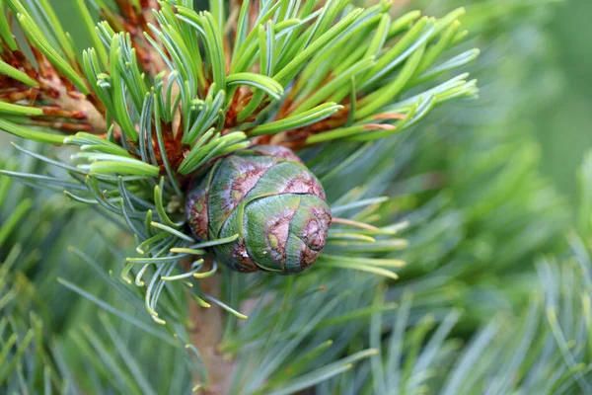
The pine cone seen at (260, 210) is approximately 4 centimeters in width.
